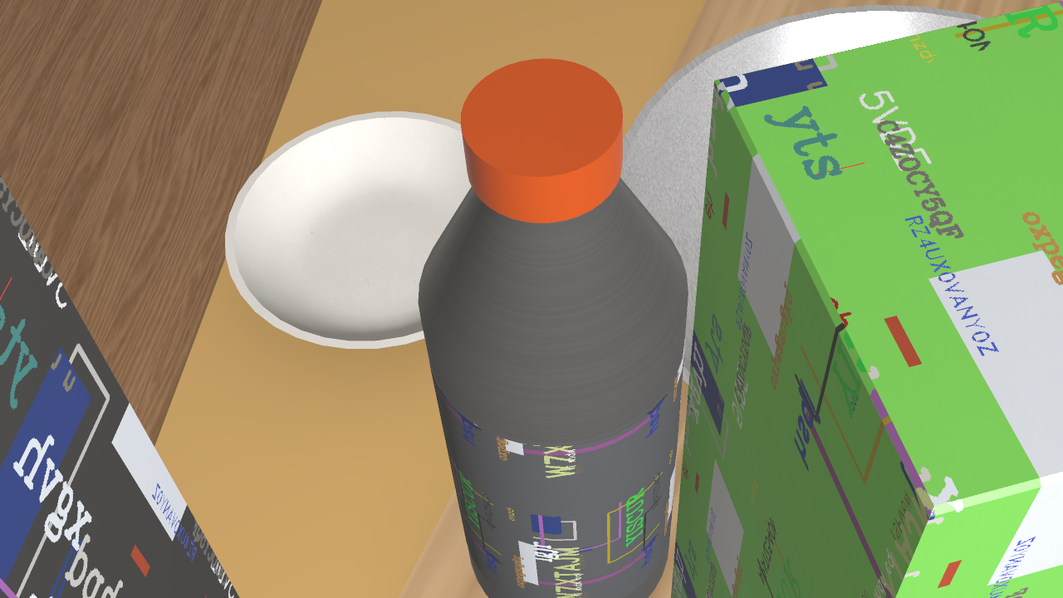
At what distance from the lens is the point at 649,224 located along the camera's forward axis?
10.73 inches

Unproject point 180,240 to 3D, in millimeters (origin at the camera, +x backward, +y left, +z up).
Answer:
(-1307, 347, 58)

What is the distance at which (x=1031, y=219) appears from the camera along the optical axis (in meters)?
0.18

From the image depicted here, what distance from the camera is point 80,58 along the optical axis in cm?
146.9

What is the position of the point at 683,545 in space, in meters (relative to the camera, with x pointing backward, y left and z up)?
(-0.313, -0.036, -0.058)

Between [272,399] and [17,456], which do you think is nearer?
[17,456]

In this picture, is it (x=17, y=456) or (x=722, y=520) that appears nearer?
(x=17, y=456)

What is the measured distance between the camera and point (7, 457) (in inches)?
5.96

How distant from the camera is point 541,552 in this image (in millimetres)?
328

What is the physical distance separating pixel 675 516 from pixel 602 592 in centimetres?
4.8

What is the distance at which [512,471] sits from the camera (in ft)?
0.97

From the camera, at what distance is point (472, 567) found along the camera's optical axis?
38.0 centimetres

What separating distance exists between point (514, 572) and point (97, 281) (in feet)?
3.38

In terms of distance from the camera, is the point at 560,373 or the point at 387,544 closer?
the point at 560,373

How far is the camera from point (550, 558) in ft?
1.08

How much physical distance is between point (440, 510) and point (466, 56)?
0.639ft

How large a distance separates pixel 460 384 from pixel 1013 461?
5.60 inches
